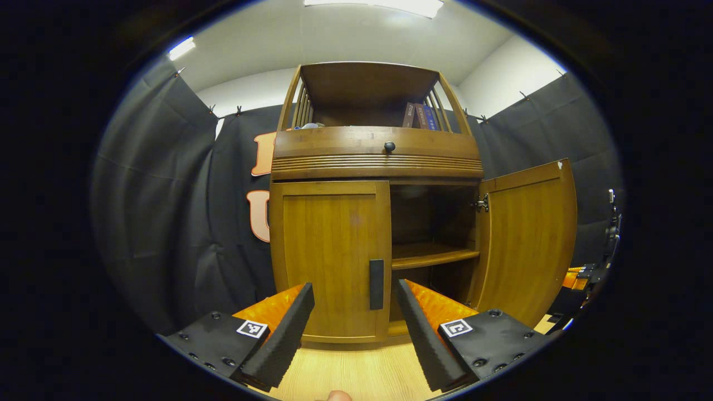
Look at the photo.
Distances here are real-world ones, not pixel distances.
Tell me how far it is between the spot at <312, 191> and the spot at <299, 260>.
The segment joining the spot at <312, 191> and the spot at <299, 260> has a length of 179 millimeters.
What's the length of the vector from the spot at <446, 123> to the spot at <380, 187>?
The spot at <380, 187> lies at a distance from the spot at <446, 123> of about 448 millimeters.
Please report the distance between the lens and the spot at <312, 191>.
The spot at <312, 191> sits 385 millimeters from the camera.
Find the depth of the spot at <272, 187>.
The camera is separated from the spot at <272, 187> by 382 millimeters.
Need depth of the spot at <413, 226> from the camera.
The depth of the spot at <413, 226> is 732 millimeters.
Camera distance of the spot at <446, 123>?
Seen from the camera, the spot at <446, 123> lies at a depth of 549 millimeters.
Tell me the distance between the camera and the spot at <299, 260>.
The photo places the spot at <299, 260> at a depth of 369 millimeters.
